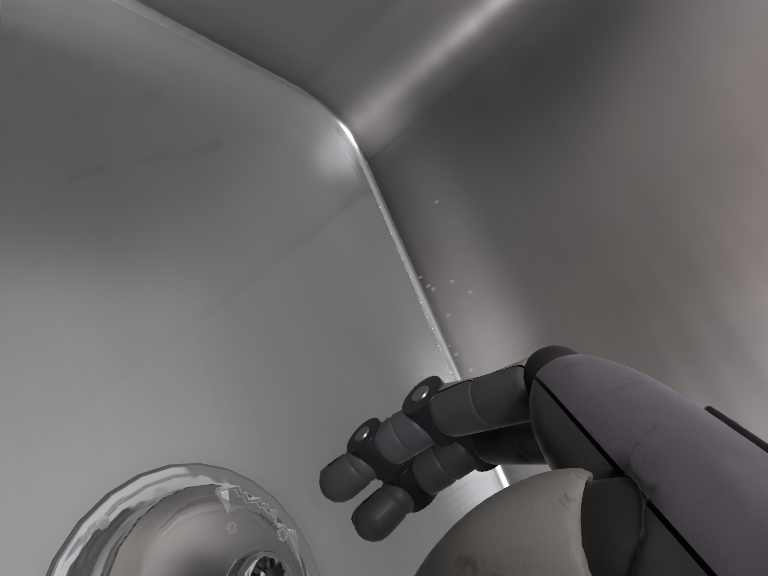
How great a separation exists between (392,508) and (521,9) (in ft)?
0.99

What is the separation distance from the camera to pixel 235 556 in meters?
0.17

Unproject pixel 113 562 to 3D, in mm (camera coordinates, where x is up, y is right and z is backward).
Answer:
(-69, -68, -143)

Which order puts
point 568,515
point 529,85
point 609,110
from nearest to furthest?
point 568,515 → point 609,110 → point 529,85

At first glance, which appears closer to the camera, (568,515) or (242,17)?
(568,515)

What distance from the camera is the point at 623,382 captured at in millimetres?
94

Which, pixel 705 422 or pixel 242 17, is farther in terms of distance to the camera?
pixel 242 17

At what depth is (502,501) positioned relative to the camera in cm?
8.0

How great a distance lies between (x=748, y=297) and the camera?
264 mm

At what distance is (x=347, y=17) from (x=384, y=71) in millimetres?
45

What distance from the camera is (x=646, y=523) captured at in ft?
0.22

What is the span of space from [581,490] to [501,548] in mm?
13

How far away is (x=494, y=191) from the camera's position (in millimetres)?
339

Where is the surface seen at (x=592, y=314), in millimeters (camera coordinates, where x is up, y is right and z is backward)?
(-14, 109, -301)

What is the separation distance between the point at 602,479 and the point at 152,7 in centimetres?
30.2

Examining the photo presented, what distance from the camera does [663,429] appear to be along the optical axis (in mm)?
79

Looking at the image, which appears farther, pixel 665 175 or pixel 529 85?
pixel 529 85

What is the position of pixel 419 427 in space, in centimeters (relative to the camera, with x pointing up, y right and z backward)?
(-3.6, 0.9, -14.6)

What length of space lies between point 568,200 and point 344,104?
0.17 meters

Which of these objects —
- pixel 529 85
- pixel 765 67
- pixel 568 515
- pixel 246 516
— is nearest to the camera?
pixel 568 515

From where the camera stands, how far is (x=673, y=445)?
75mm

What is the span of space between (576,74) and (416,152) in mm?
106

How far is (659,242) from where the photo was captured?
0.29 meters
